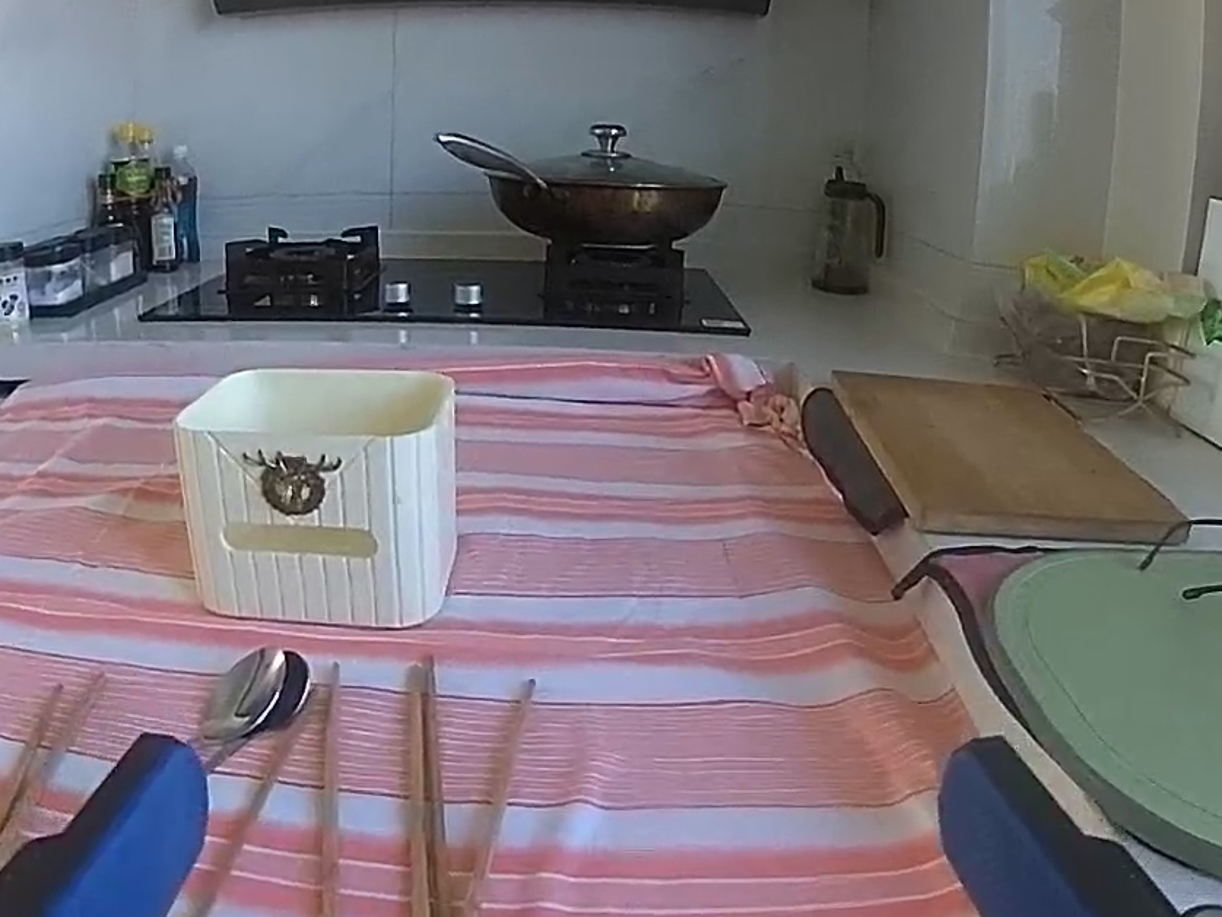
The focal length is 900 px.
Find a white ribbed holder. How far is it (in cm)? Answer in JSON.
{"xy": [311, 475], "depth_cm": 49.8}
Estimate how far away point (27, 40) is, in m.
1.008
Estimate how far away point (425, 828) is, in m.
0.382
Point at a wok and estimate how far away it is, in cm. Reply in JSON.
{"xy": [612, 199], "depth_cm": 105.3}
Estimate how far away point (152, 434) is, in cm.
82.0
